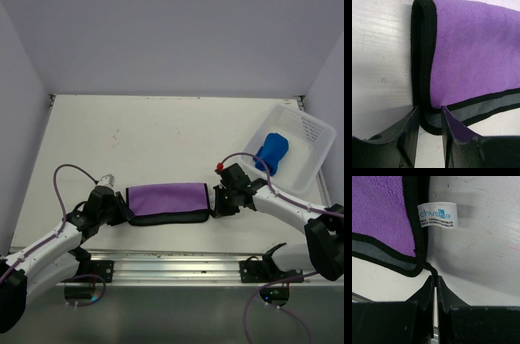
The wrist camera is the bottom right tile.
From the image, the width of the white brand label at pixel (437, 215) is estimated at 0.020 m.
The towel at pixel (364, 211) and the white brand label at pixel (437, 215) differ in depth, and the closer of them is the white brand label.
